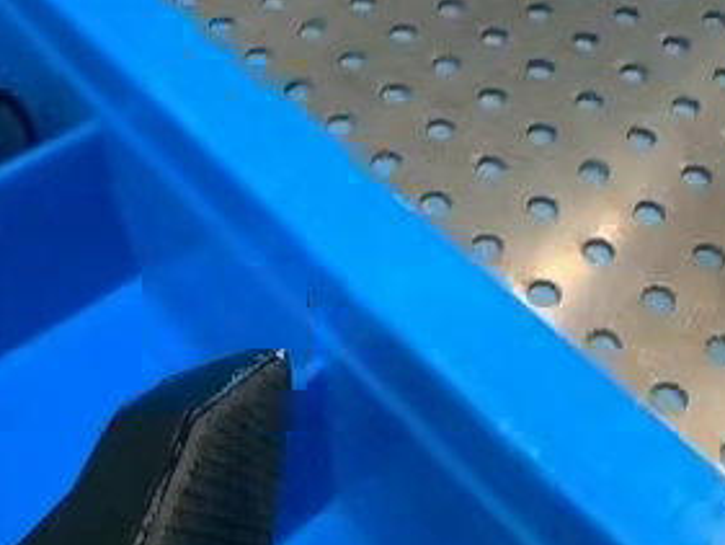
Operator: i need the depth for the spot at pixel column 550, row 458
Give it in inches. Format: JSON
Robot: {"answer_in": 3.8}
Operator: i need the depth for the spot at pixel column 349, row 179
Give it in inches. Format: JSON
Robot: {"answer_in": 4.7}
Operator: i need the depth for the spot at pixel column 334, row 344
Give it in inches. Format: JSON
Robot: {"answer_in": 4.8}
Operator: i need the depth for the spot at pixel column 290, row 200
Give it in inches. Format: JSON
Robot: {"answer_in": 4.7}
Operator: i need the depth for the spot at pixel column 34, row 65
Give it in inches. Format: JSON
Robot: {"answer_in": 6.6}
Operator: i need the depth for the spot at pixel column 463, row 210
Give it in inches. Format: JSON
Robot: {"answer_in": 8.2}
